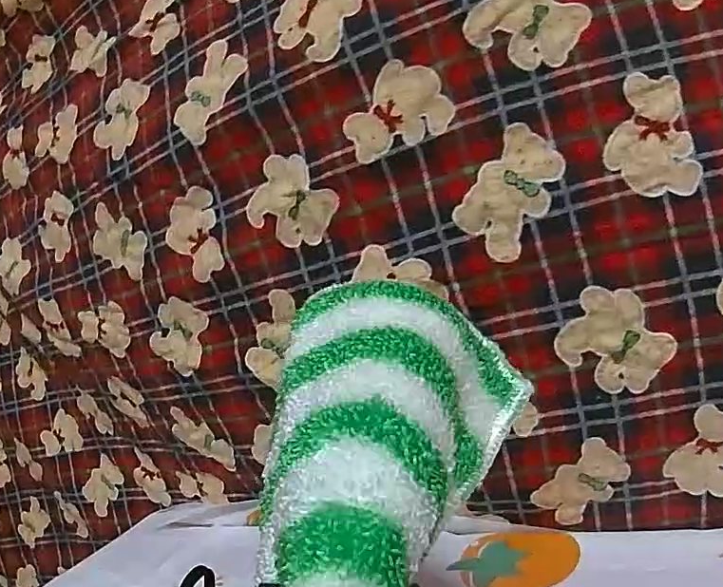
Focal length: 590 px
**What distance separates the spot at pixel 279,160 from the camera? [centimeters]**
42 cm.

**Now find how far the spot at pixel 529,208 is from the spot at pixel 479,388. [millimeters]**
227 mm.

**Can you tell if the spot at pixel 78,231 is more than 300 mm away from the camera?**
Yes.

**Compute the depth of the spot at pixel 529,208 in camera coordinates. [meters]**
0.35 m.

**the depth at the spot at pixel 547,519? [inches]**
15 in.

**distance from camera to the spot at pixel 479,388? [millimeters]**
146 mm.

